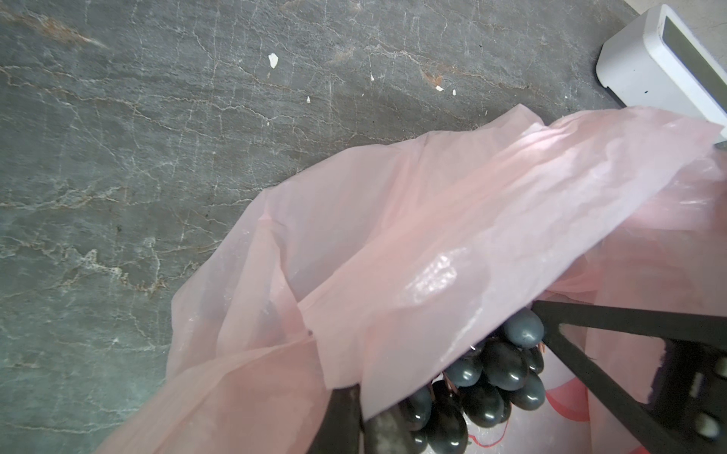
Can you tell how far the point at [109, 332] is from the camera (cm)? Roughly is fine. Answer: 13 cm.
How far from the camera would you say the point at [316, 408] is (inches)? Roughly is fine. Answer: 4 in.
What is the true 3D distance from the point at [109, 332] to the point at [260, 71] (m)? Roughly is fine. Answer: 0.16 m.
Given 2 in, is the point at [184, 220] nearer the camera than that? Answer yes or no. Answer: No.
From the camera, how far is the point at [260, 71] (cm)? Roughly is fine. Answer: 17 cm.
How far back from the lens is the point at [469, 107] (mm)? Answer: 217 mm.
